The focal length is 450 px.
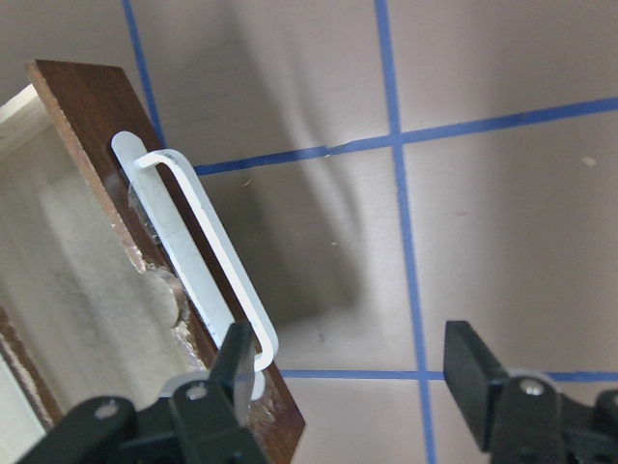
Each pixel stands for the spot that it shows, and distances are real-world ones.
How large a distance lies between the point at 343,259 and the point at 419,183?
0.11 m

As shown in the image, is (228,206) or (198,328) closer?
(198,328)

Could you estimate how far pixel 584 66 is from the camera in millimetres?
337

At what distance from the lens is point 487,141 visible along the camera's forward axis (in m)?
0.37

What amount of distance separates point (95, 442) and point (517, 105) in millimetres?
365

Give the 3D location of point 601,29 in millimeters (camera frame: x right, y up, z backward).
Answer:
(207, 146, -327)

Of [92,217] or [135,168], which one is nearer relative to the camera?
[135,168]

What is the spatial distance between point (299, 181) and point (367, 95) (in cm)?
10.2

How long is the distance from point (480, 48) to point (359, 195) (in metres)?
0.16

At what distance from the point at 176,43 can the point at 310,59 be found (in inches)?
5.30

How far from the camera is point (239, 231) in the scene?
471 mm

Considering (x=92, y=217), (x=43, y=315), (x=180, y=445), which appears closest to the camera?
(x=180, y=445)

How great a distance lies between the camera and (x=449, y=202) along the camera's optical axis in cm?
39.9

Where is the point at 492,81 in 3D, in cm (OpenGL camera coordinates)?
(14.0, 11.8, -35.9)

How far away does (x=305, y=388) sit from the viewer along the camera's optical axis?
508 mm

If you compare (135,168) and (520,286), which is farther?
(520,286)

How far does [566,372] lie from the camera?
415 millimetres

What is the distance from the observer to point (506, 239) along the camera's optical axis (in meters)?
0.39

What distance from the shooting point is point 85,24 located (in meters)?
0.45

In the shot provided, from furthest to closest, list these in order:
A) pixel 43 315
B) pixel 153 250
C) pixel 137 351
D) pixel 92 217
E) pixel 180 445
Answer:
pixel 43 315 → pixel 137 351 → pixel 92 217 → pixel 153 250 → pixel 180 445

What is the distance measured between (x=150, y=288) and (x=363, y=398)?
270mm

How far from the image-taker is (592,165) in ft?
1.17

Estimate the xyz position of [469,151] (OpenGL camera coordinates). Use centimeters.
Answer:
(12.9, 6.7, -38.0)
